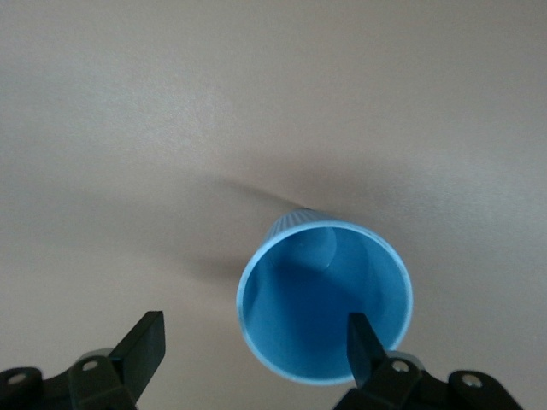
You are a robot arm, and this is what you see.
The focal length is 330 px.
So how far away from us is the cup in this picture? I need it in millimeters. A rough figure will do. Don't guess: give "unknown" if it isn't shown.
about 232 millimeters
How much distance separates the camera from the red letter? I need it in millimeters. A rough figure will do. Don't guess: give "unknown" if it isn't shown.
unknown
